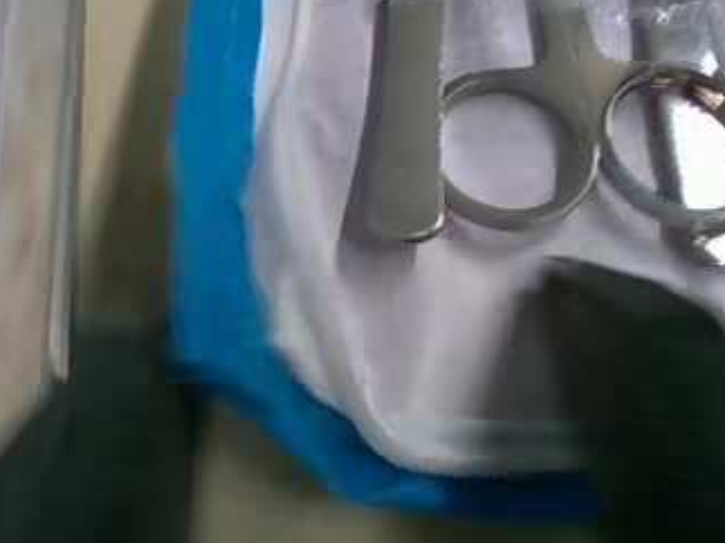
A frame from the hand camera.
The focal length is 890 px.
For point (x=99, y=176) versus point (x=214, y=519), closer to the camera is point (x=214, y=519).
For point (x=290, y=357) versus point (x=299, y=23), closer to the camera is point (x=290, y=357).
For point (x=409, y=431) versus point (x=479, y=14), closer to the camera is point (x=409, y=431).
From the viewpoint of this photo, point (x=389, y=142) is 4.0 inches away.
